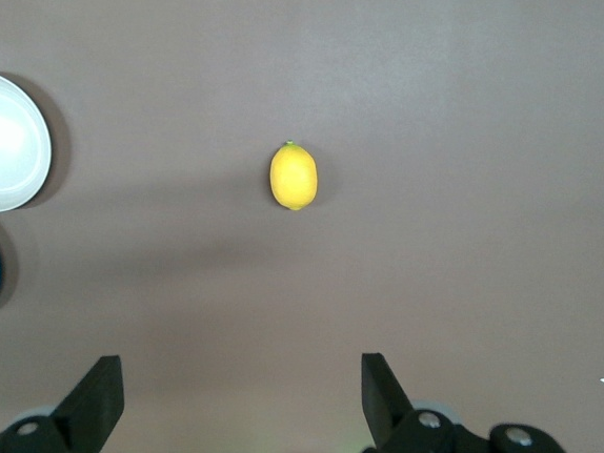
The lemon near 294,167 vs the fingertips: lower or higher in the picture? higher
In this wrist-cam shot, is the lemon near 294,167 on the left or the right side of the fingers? right
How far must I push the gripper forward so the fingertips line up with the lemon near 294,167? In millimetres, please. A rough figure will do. 363
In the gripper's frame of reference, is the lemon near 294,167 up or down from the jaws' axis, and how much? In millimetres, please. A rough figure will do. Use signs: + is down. -74
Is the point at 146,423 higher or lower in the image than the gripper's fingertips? lower
